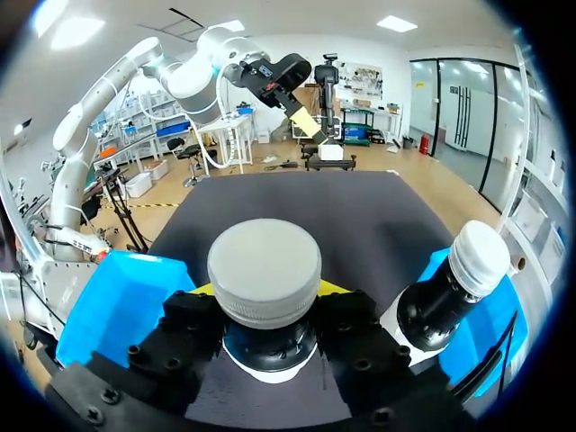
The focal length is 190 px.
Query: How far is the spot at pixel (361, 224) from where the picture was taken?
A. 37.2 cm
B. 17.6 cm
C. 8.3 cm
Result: A
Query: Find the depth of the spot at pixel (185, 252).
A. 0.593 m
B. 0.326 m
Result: B
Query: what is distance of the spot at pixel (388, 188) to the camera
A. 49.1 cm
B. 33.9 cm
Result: A
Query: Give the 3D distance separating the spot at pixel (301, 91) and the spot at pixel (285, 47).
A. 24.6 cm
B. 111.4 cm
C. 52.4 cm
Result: B
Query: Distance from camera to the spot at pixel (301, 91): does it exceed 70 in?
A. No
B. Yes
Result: B
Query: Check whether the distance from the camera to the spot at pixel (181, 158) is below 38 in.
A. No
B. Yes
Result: A
